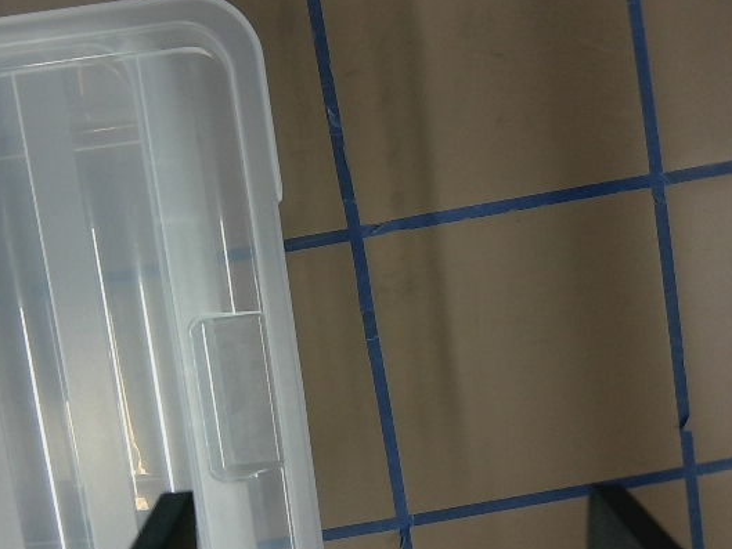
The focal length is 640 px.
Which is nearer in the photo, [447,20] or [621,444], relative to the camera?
[447,20]

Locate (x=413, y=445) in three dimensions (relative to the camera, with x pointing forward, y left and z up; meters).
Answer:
(0.519, -0.038, -0.138)

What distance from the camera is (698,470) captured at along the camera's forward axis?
0.53 meters

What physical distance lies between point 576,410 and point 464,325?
0.11m

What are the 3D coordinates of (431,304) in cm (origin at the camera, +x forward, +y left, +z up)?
(50.7, -5.1, -2.4)

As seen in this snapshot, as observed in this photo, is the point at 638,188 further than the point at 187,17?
Yes

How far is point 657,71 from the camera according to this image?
49.6cm

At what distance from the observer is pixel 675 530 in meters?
0.54

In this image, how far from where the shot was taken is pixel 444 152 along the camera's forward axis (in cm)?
49.4

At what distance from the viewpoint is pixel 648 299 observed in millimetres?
515

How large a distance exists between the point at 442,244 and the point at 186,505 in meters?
0.39

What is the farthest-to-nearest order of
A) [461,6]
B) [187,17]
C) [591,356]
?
[591,356] > [461,6] > [187,17]

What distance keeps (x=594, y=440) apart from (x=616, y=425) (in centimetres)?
2.1

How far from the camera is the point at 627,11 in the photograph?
49.0 cm

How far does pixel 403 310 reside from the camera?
506 millimetres

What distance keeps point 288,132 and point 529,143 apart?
0.18 meters

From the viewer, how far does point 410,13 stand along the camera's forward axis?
0.48m

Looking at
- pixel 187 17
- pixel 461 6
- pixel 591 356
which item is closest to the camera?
pixel 187 17

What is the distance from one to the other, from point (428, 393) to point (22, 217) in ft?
1.07

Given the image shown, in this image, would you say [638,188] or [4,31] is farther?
[638,188]

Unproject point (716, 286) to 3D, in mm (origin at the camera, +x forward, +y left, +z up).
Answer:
(517, -275, -10)

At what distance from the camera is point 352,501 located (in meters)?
0.52

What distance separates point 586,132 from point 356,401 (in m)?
0.27
